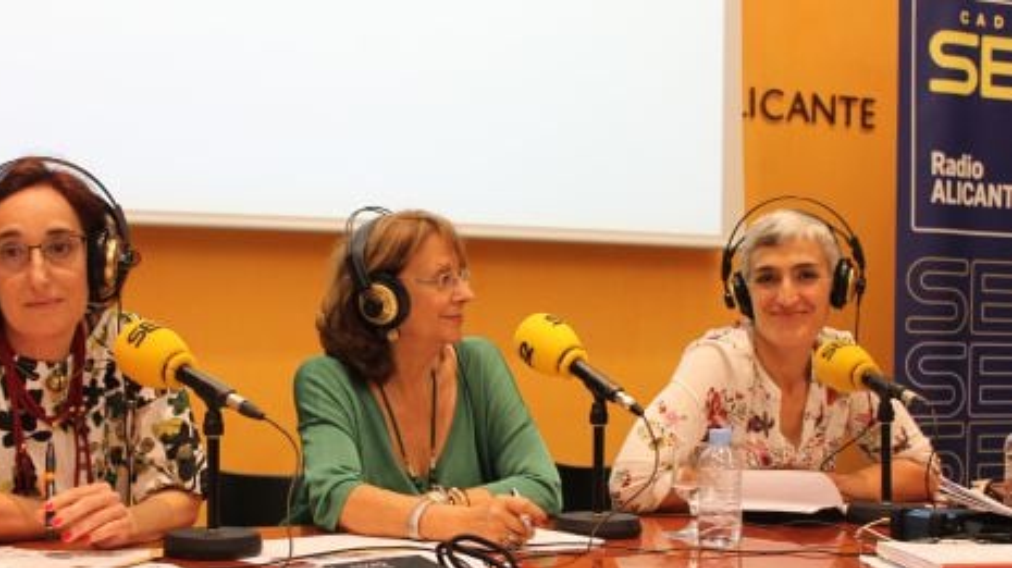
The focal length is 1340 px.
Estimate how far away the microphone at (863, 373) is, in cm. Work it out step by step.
Opposite edges: (819, 342), (908, 406)
Physical size parallel to the image plane ≈ 19.7 cm
Apparent size = √((908 − 819)² + (406 − 342)²) = 110 px
Depth = focal length × physical size ÷ apparent size = 1340 × 19.7 ÷ 110 = 240.0 cm
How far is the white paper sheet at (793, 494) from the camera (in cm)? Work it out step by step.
Opposite edges: (741, 492), (842, 495)
Physical size parallel to the image plane ≈ 17.7 cm
Apparent size = √((842 − 741)² + (495 − 492)²) = 101 px
Depth = focal length × physical size ÷ apparent size = 1340 × 17.7 ÷ 101 = 234.8 cm
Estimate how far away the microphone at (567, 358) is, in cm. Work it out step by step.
Opposite edges: (516, 344), (643, 408)
Physical size parallel to the image plane ≈ 22.7 cm
Apparent size = √((643 − 516)² + (408 − 344)²) = 142 px
Depth = focal length × physical size ÷ apparent size = 1340 × 22.7 ÷ 142 = 214.2 cm
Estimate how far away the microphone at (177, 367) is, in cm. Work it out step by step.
Opposite edges: (112, 348), (266, 414)
Physical size parallel to the image plane ≈ 23.7 cm
Apparent size = √((266 − 112)² + (414 − 348)²) = 168 px
Depth = focal length × physical size ÷ apparent size = 1340 × 23.7 ÷ 168 = 189.0 cm
